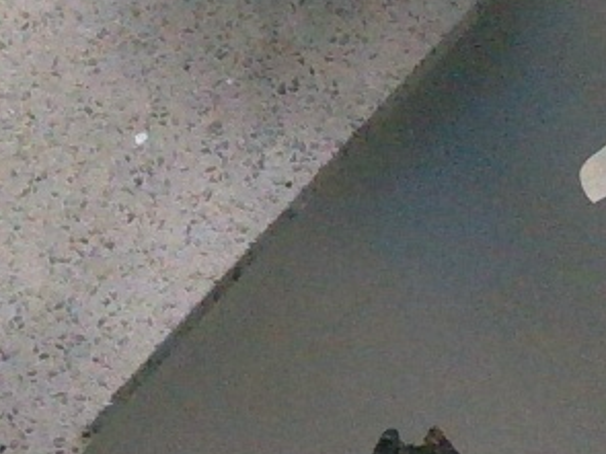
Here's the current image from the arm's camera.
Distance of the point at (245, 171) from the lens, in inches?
10.0 inches
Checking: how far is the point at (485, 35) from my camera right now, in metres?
0.251 metres
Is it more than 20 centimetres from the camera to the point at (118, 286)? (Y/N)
Y
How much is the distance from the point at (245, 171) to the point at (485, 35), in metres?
0.084 metres
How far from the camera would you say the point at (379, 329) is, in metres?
0.231 metres
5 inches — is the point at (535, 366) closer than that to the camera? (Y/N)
N
